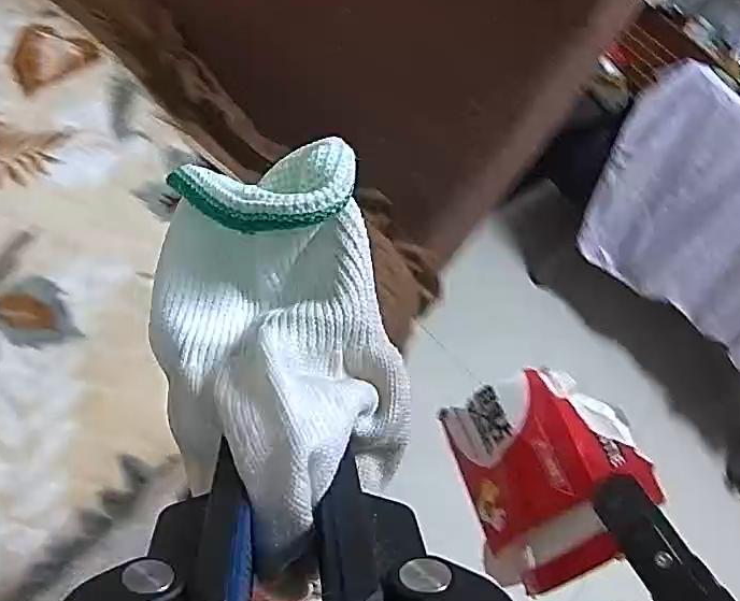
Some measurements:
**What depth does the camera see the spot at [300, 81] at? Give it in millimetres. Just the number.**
710

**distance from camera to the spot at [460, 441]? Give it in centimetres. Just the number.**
27.5

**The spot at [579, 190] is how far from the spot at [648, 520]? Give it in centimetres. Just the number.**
234.5

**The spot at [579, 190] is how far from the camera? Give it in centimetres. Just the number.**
238.8

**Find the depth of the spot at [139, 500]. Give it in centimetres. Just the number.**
39.6

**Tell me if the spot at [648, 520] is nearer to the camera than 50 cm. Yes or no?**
Yes

